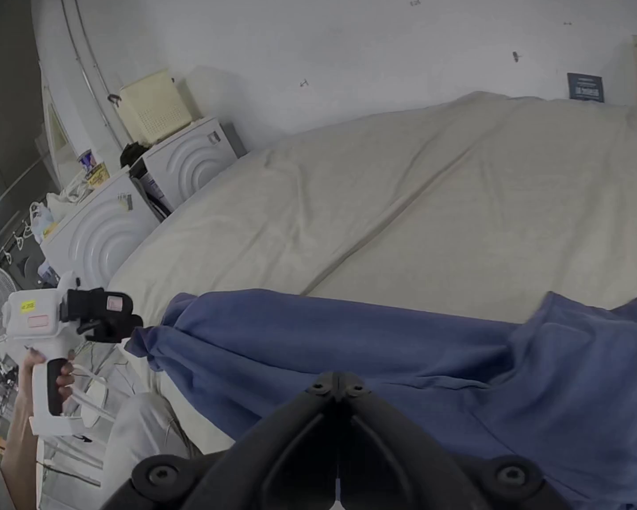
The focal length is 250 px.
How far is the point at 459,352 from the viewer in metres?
0.14

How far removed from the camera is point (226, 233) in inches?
21.14

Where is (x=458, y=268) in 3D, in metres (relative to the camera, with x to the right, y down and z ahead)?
(0.144, 0.013, 0.232)

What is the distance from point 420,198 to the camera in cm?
34.3

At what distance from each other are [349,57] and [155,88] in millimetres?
1228

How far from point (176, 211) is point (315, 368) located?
1072 millimetres

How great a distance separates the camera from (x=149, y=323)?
40.3 cm

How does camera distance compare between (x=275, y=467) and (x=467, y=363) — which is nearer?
(x=275, y=467)

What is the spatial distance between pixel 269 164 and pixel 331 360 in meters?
0.81

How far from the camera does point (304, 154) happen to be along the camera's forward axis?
0.77m

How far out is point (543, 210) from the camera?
0.735 feet

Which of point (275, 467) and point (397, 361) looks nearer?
point (275, 467)

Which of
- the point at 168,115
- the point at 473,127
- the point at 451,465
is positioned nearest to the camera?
the point at 451,465

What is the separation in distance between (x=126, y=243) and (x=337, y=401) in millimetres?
1301

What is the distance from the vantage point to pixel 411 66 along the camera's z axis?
32.12 inches

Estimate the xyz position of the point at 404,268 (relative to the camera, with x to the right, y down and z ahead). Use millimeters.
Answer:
(94, 15, 263)

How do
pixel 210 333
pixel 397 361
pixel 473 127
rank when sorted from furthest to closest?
pixel 473 127, pixel 210 333, pixel 397 361

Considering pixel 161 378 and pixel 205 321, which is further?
pixel 161 378

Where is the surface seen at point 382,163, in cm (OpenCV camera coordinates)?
(12.9, -18.9, 48.5)

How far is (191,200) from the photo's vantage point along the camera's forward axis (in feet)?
3.35

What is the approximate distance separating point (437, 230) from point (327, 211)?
0.19 metres

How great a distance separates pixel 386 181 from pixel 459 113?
17.71 inches

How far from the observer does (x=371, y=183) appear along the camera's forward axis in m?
0.44
